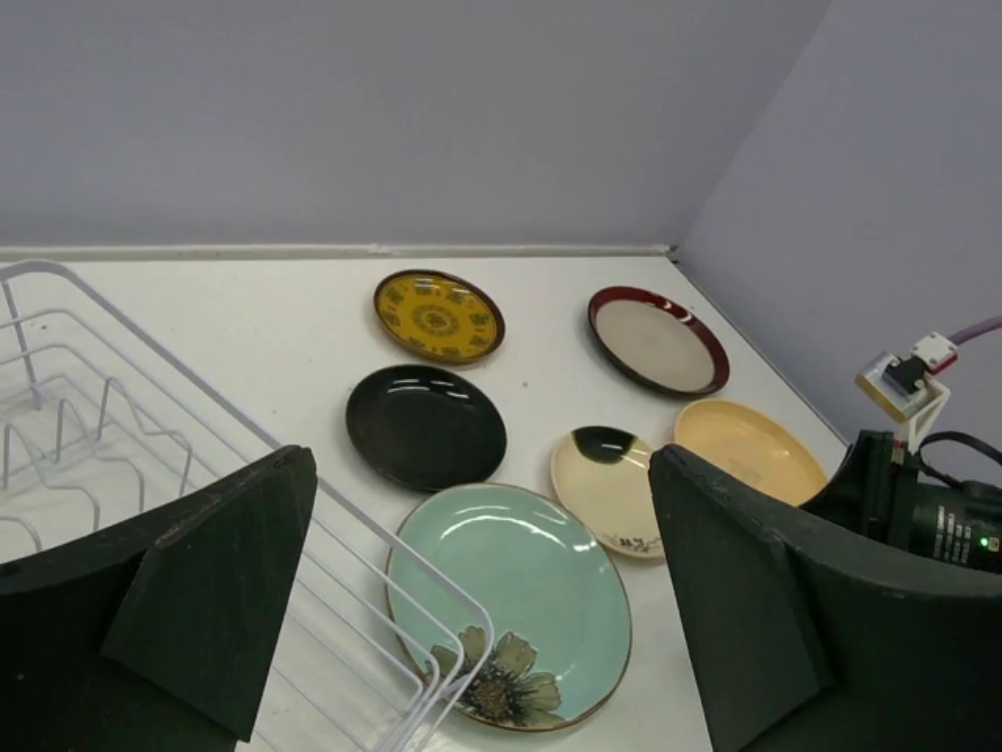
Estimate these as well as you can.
What does the black plate located at 423,423 measure across, in cm?
Answer: Around 14.7 cm across.
Depth of the dish rack from the viewer, in cm?
Answer: The dish rack sits about 46.9 cm away.
If I drew a straight line from the black plate located at 423,423 to the green plate located at 548,586, how long would it be, in cm?
Answer: roughly 18.5 cm
From where this photo was taken, how far away is the black plate located at 423,423, in cm?
Answer: It's about 57.3 cm away.
